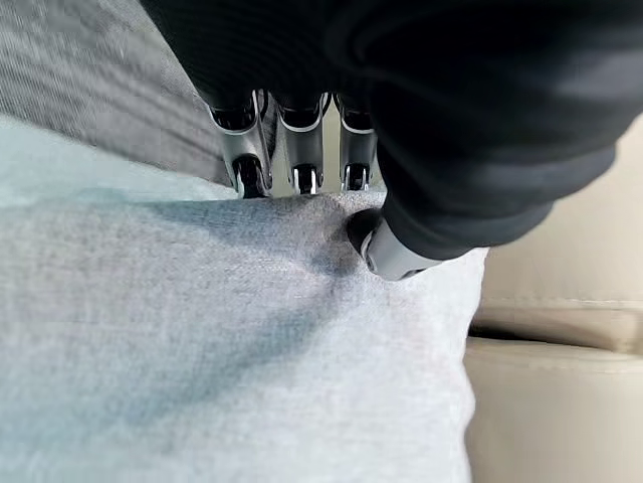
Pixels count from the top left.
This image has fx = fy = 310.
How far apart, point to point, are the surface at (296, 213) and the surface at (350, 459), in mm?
roughly 111 millimeters
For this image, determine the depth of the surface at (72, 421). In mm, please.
roughly 108 millimeters
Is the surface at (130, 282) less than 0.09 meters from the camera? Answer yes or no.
no
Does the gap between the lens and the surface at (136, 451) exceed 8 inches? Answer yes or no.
no
